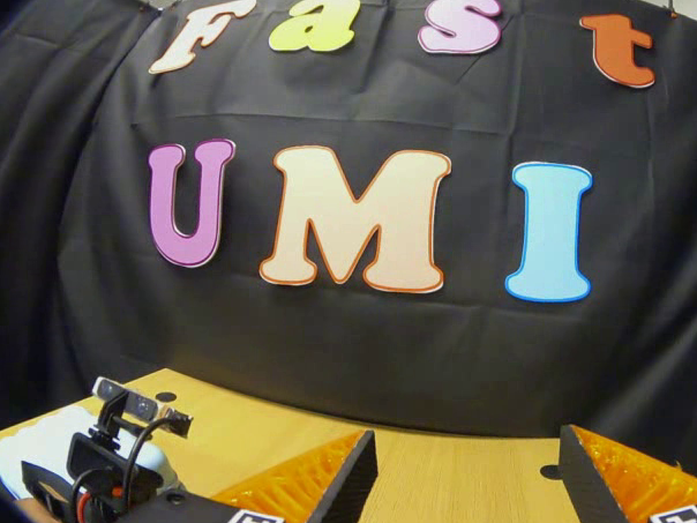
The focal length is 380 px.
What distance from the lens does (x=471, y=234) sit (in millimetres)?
680

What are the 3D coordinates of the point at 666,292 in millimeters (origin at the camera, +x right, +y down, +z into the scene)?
(660, 75, 562)

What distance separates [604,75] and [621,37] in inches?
6.98

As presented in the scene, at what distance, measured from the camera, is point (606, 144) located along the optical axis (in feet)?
1.964

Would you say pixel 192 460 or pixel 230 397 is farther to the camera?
pixel 230 397

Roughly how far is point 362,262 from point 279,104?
0.453m

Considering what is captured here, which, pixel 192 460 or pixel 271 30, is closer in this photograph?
pixel 192 460

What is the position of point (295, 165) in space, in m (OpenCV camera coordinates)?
(-0.120, -0.223, 0.751)

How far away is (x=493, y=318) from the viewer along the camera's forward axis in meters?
0.665

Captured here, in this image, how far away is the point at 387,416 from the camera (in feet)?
2.420

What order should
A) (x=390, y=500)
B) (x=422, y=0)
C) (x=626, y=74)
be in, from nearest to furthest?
(x=390, y=500)
(x=626, y=74)
(x=422, y=0)

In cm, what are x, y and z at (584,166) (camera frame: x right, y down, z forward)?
(46.5, -23.0, 61.6)

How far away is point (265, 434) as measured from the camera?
0.669 m

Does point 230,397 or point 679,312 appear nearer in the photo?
point 679,312

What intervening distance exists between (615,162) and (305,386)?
2.855 ft

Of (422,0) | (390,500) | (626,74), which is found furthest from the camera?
(422,0)

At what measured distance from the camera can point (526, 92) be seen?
2.125 feet

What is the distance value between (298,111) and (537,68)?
0.541 meters

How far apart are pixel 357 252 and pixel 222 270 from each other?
1.031ft

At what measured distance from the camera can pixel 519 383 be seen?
0.656 metres

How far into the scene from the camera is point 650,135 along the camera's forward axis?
1.840 ft

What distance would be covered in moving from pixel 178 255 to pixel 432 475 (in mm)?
737

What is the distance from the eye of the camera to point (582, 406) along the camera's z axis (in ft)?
2.057
